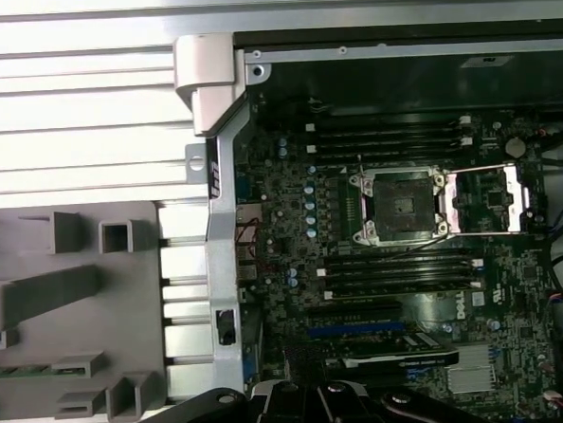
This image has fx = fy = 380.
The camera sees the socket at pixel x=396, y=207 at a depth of 36.2 cm.
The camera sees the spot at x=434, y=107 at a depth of 35.9 cm.
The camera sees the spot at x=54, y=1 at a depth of 38.8 cm.
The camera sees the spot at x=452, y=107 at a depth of 36.1 cm.
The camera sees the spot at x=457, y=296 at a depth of 36.3 cm.
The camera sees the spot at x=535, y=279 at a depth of 36.4 cm.
